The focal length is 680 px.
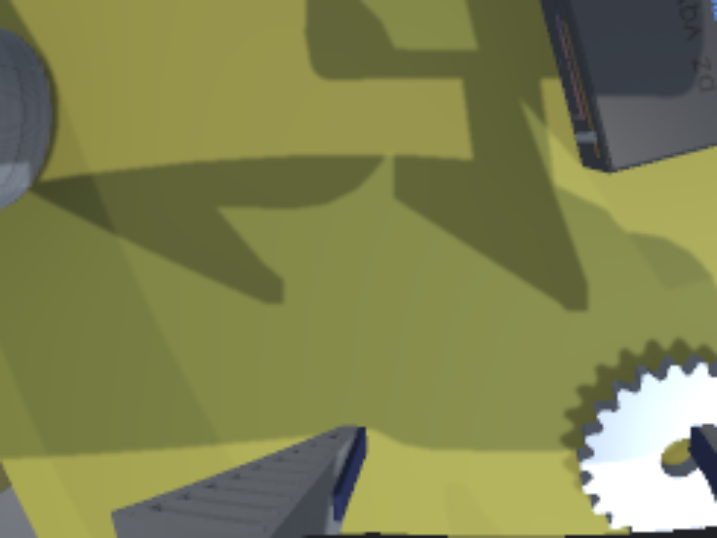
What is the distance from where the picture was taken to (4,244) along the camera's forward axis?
18.9cm

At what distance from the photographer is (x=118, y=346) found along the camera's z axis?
0.611 ft

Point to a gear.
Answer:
[648, 428]

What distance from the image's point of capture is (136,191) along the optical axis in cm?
17.7

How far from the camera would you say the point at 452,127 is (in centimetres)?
15.8

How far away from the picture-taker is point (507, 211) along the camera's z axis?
0.523 feet

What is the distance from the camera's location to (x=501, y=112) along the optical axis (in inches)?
6.12

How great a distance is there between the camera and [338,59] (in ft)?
0.53
